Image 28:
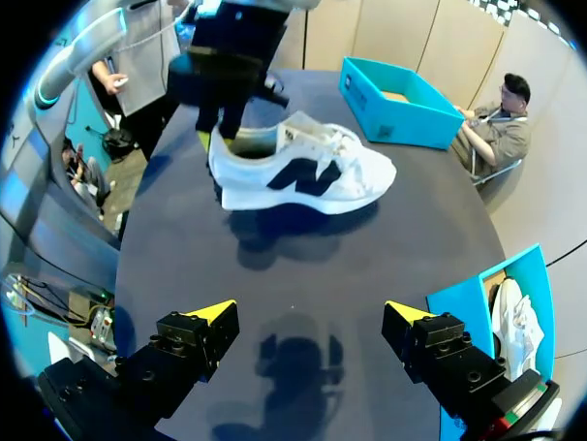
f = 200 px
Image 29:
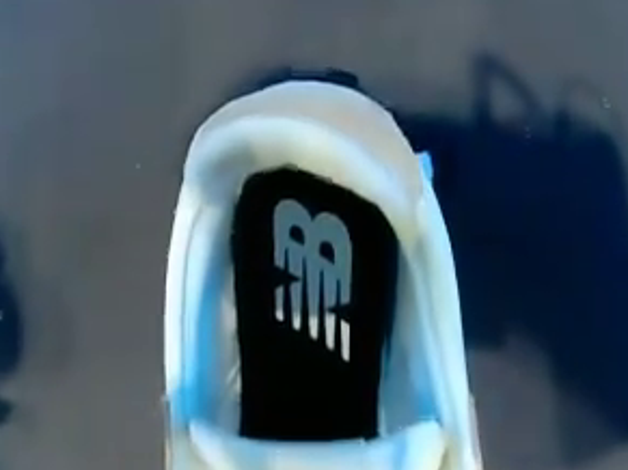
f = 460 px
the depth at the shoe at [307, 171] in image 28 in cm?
25.8
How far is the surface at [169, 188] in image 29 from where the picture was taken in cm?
21.4
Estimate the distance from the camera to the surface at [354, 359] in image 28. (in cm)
25.9
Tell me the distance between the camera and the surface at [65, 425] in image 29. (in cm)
22.5
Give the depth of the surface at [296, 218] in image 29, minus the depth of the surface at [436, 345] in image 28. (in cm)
10.5
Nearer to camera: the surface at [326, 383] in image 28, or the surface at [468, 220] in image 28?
surface at [326, 383] in image 28
